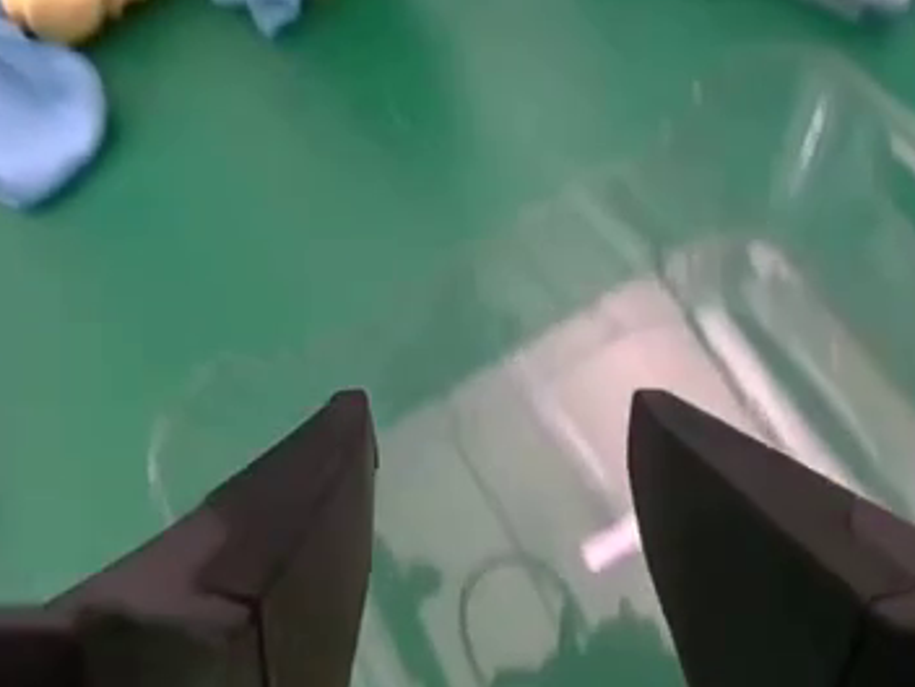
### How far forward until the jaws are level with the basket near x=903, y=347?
8.1 inches

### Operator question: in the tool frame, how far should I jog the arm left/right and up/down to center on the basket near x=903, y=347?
6.8 inches right, 3.1 inches down

